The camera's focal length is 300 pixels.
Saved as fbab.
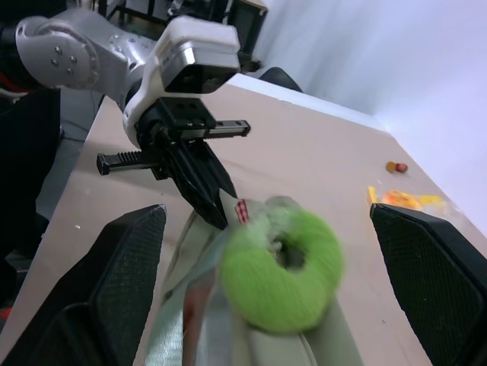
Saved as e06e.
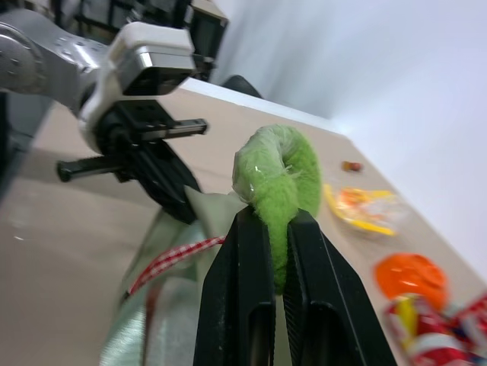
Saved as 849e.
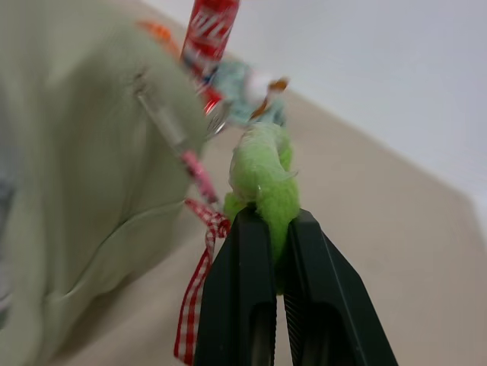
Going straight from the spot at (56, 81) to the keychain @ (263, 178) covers 72 millimeters.
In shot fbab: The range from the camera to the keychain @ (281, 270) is 145 millimeters.
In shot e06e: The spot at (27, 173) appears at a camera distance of 355 millimeters.
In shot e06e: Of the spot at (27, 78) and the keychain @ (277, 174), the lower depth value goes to the keychain @ (277, 174).
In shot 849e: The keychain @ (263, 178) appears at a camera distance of 83 millimeters.
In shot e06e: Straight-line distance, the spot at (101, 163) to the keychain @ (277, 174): 172 millimeters.
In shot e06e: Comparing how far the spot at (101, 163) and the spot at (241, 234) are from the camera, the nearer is the spot at (241, 234).
